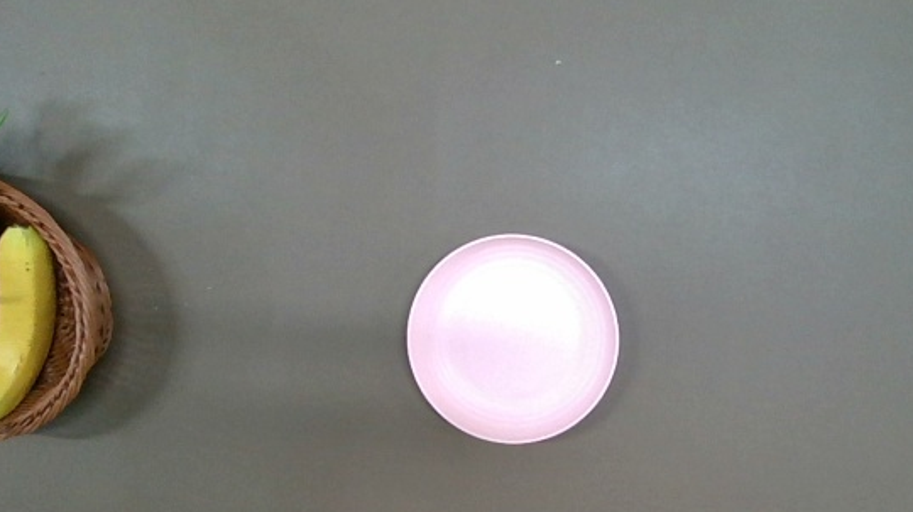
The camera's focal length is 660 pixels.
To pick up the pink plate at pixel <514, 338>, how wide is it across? about 19.8 centimeters
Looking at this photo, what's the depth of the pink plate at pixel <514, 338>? about 62.4 centimeters
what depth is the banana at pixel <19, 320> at about 58.8 centimeters
